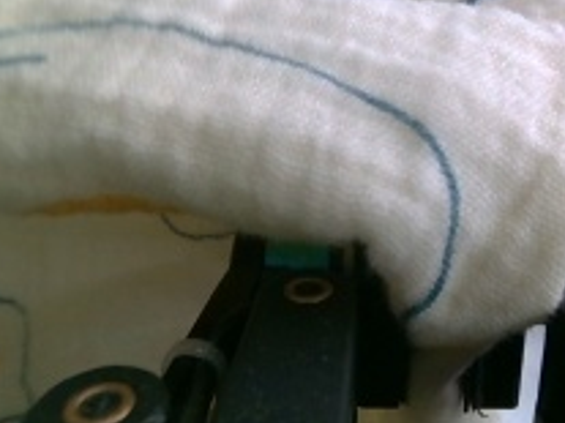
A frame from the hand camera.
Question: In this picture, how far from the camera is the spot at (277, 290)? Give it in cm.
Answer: 7.6 cm

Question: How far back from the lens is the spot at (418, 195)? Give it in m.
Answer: 0.072 m

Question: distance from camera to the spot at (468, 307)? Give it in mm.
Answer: 72 mm

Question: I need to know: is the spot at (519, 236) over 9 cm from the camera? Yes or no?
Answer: no

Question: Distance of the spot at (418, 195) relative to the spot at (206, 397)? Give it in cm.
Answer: 3.3 cm

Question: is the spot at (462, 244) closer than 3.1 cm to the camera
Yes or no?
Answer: no

